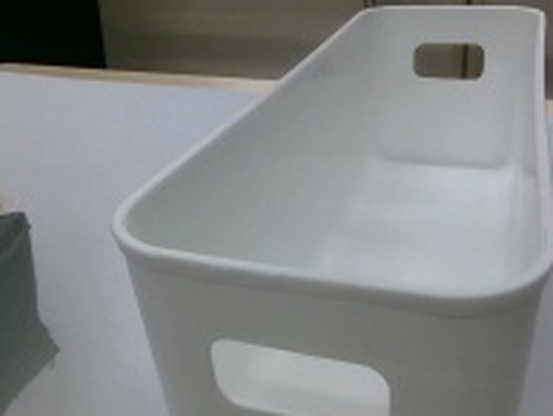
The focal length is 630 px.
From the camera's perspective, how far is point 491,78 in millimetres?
358

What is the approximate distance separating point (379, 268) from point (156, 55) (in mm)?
1663

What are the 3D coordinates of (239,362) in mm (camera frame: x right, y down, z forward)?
(-14, 60, 243)

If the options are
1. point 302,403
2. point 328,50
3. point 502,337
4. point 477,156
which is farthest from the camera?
point 477,156

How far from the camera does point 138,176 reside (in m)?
0.400

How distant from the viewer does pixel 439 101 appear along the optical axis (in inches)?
14.58

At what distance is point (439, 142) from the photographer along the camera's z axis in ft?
1.241

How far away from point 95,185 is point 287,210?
0.180 metres

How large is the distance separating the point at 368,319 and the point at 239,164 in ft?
0.324

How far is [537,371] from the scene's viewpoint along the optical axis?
0.761ft

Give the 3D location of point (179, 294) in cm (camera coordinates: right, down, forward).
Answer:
(-2.1, 1.9, 13.7)

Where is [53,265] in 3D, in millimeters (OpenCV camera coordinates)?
(-112, 29, 314)

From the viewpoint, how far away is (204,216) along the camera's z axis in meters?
0.189

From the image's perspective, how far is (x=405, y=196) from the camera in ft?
1.151

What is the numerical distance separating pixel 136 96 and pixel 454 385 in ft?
1.548

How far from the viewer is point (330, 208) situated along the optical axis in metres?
0.322

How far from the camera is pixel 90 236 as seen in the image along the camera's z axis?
33.6cm

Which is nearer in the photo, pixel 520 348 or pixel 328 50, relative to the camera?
pixel 520 348

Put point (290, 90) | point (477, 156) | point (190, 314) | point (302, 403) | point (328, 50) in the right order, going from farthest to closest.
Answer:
point (477, 156)
point (328, 50)
point (290, 90)
point (302, 403)
point (190, 314)

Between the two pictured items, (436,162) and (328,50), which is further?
(436,162)

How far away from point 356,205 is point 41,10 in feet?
4.550

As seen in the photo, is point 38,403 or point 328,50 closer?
point 38,403
